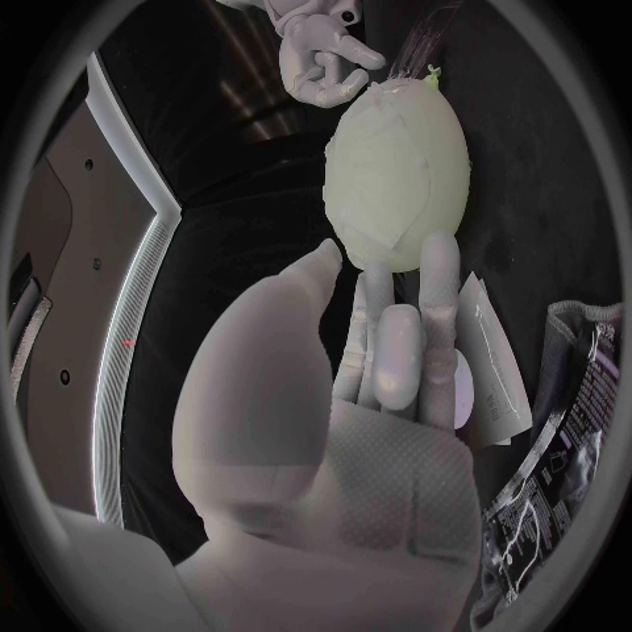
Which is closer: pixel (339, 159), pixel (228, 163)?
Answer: Pixel (339, 159), it seems.
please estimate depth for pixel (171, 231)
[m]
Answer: 1.373 m, roughly.
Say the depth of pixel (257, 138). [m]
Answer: Looks like 1.098 m.
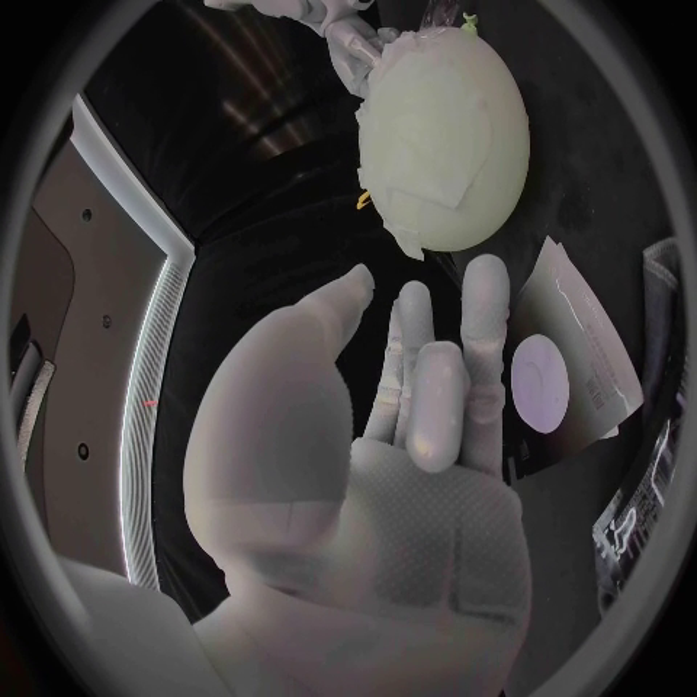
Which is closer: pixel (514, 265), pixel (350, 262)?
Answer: Pixel (514, 265), it seems.
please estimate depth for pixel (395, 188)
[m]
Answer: 0.126 m, roughly.
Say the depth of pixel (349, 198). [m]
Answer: Looks like 1.064 m.
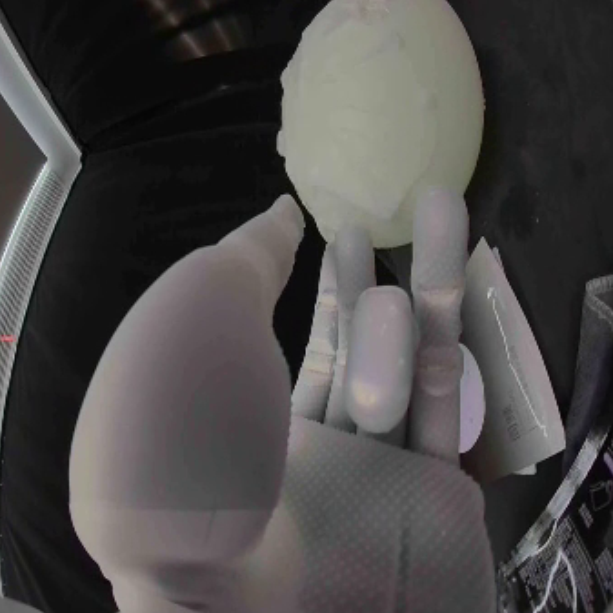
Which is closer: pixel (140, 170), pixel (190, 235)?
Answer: Pixel (190, 235), it seems.
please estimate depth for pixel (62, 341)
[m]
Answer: 0.737 m, roughly.
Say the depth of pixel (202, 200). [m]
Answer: Looks like 0.959 m.
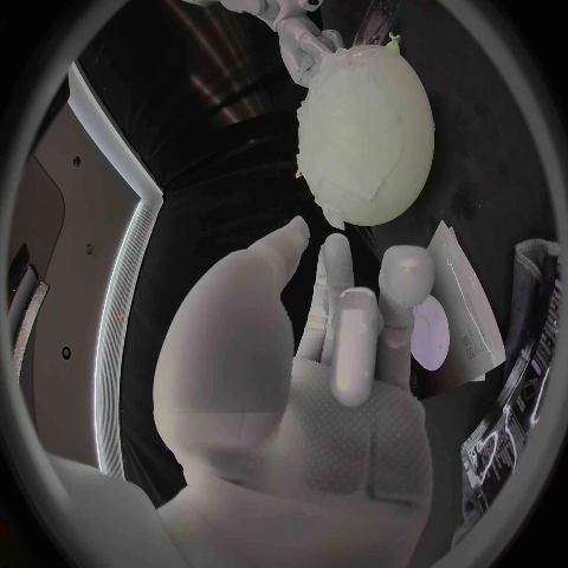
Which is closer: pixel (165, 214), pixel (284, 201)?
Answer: Pixel (284, 201), it seems.
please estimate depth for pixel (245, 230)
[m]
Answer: 0.952 m, roughly.
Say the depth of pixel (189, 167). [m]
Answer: Looks like 1.322 m.
